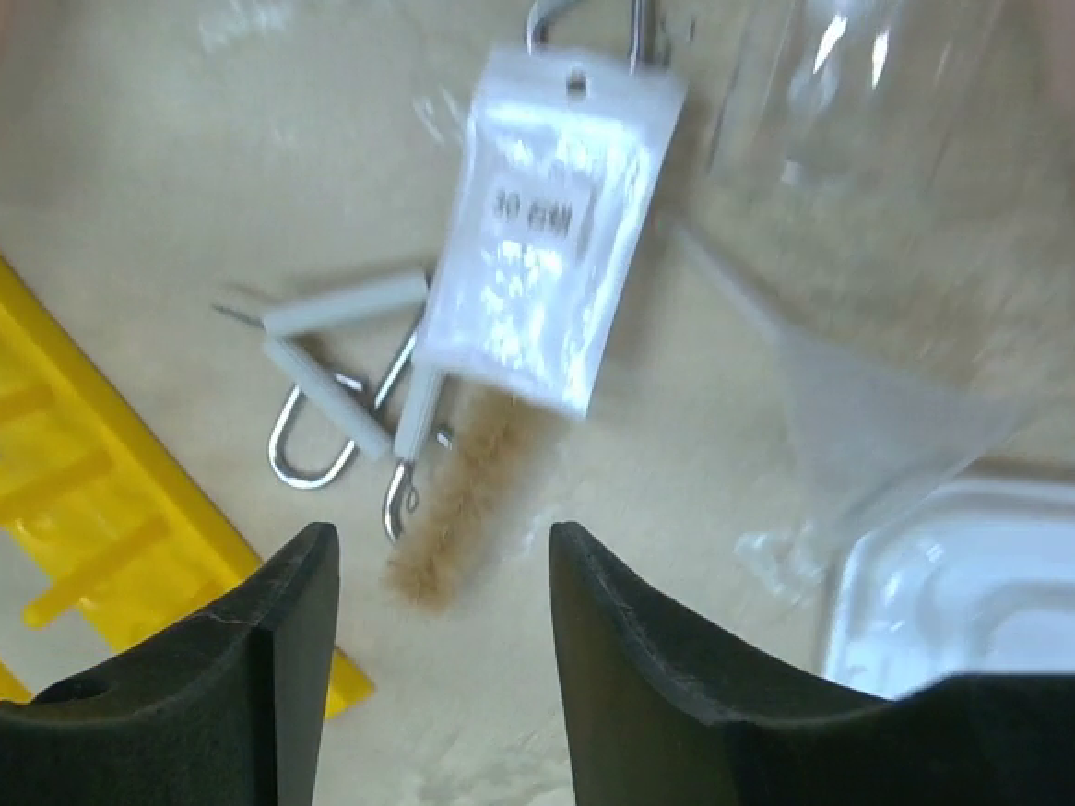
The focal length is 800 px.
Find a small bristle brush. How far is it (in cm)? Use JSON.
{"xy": [498, 428], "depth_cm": 25.8}
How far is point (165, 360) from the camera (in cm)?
29.2
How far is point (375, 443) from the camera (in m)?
0.27
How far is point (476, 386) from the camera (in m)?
0.26
